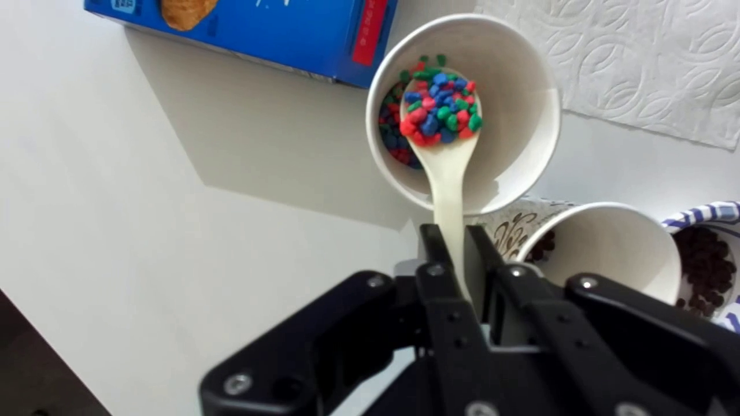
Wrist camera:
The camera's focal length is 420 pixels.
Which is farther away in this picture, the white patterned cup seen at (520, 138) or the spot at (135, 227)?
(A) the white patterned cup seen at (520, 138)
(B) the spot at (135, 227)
B
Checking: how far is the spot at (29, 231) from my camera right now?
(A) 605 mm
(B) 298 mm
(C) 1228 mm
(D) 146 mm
B
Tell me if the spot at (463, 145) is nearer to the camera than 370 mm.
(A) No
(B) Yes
B
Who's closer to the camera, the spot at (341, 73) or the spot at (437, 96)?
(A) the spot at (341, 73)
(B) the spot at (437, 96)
B
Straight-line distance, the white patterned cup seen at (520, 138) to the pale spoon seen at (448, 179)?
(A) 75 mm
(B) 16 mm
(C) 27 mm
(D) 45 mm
D
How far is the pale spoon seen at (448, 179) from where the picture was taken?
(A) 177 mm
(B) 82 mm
A
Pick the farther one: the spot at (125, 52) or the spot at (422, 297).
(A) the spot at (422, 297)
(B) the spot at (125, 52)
B
